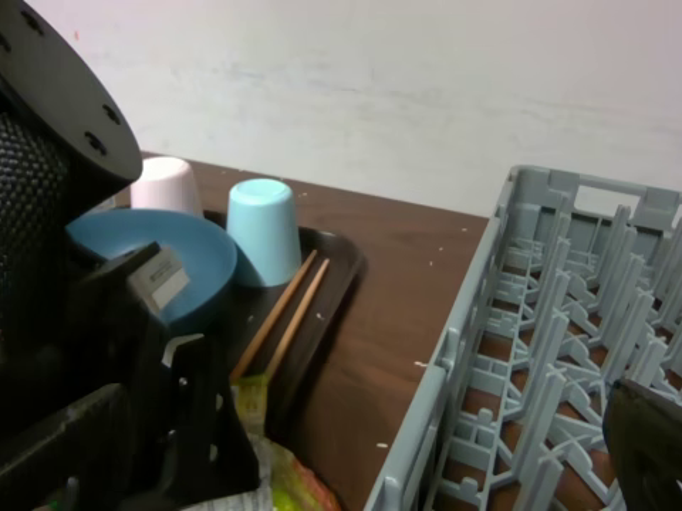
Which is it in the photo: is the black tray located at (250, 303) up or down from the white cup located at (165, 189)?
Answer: Down
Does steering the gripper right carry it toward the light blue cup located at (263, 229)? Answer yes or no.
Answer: No
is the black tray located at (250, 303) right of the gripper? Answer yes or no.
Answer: No
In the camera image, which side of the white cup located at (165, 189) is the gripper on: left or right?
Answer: Right
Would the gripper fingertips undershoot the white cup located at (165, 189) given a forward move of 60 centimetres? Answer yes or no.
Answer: No
